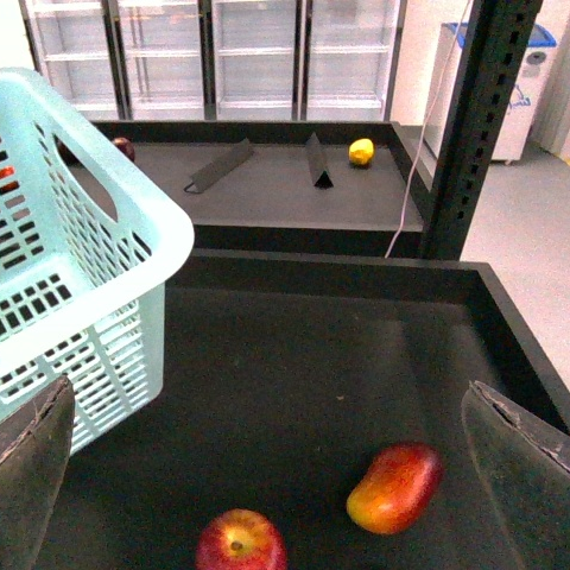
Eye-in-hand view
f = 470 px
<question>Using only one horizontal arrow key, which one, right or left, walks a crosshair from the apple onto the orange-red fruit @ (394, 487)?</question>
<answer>right</answer>
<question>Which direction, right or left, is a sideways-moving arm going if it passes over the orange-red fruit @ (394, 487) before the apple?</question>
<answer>left</answer>
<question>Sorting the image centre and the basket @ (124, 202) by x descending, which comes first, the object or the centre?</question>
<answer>the centre</answer>
